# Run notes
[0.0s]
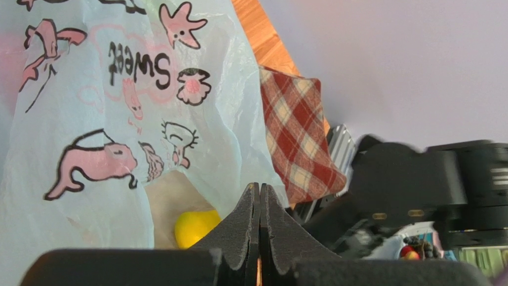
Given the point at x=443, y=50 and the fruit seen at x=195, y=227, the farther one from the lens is the point at x=443, y=50.
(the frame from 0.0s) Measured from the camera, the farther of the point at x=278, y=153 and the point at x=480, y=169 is the point at x=278, y=153.
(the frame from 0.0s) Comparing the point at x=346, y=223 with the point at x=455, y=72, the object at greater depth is the point at x=455, y=72.
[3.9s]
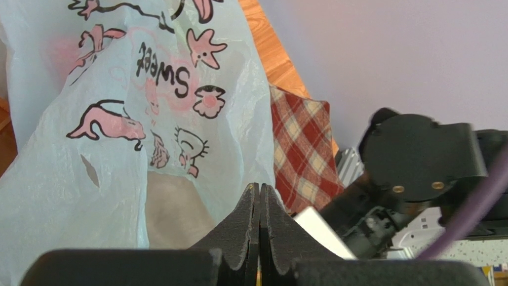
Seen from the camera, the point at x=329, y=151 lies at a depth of 27.6 inches.
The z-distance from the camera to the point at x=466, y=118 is 27.8 inches.
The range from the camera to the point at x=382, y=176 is 7.6 inches.
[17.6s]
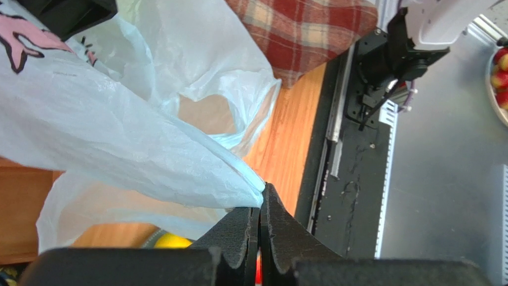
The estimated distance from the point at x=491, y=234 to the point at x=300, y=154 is 18.5 inches.
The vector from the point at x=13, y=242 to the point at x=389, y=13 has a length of 27.1 inches.
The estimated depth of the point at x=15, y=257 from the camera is 11.1 inches.
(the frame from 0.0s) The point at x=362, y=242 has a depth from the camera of 10.6 inches.
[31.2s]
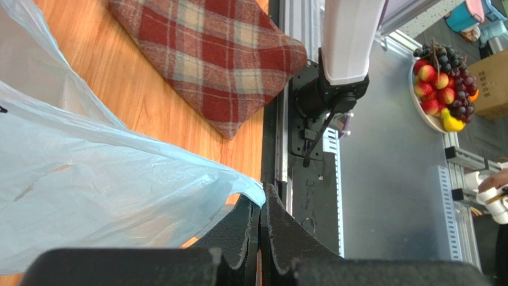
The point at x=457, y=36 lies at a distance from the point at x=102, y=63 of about 142.2 inches.
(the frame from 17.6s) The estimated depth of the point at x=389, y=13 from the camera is 24.7 inches.
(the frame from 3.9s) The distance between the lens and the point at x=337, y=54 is 29.5 inches.
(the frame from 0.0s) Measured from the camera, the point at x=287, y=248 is 3.0 inches away.
